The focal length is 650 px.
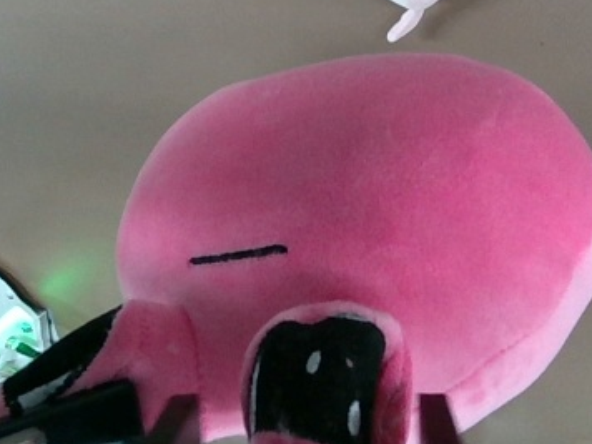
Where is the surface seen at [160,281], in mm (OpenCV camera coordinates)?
(-46, 20, 225)

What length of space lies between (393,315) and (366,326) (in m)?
0.017

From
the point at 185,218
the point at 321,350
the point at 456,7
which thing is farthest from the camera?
the point at 456,7

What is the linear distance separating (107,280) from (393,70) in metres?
0.687

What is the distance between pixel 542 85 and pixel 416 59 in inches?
11.17

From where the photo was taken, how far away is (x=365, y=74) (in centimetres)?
23.4

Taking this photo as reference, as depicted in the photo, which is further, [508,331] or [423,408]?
[508,331]

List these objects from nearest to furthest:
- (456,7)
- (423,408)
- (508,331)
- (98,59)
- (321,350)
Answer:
(423,408) < (321,350) < (508,331) < (456,7) < (98,59)

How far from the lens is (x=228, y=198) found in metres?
0.217

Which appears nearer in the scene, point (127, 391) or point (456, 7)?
point (127, 391)

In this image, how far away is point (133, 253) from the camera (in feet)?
0.775

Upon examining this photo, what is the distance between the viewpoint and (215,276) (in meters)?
0.213

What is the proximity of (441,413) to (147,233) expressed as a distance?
0.128 metres

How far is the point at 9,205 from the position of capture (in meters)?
0.867

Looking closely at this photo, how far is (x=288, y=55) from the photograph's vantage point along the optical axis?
57.2 cm

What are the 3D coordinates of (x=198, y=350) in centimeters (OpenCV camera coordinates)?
(-3.0, 4.0, 20.8)

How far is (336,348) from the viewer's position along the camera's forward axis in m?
0.171

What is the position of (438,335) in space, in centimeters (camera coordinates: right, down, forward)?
(4.3, 3.4, 19.5)

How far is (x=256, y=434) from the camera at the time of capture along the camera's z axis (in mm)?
176

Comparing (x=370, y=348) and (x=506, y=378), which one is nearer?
(x=370, y=348)

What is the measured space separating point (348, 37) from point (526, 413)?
415 mm

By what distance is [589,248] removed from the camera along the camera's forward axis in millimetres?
204

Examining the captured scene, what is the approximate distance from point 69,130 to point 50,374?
580 millimetres
